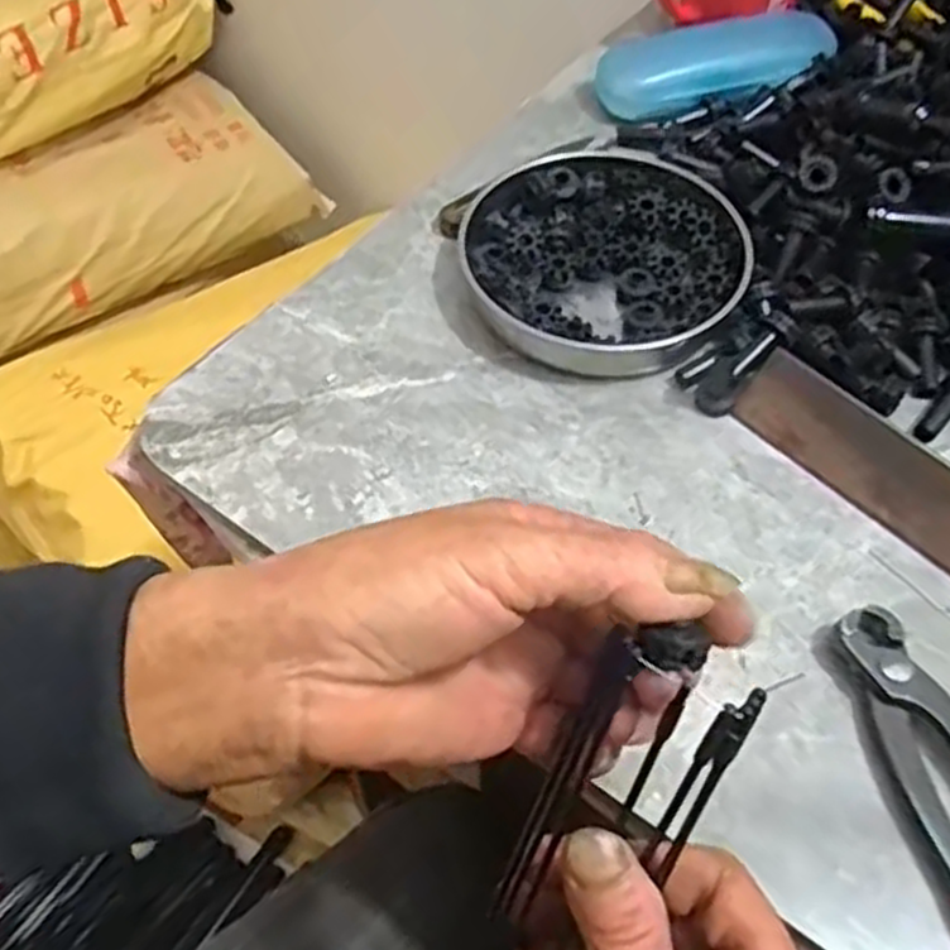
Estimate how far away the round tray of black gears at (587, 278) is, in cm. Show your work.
Endpoints: (458, 264), (754, 264)
True span ≈ 14.8 cm
Apparent span = 754 - 458 = 296 px
Focal length ≈ 950 px
Depth = focal length · true span / apparent span = 950 · 14.8 / 296 = 47.5 cm
